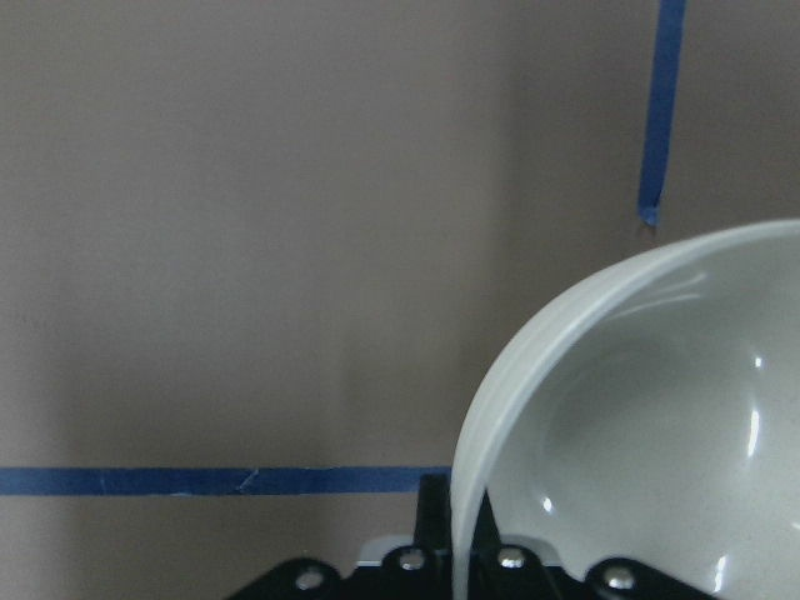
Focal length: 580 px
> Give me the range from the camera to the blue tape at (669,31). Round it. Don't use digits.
twenty centimetres
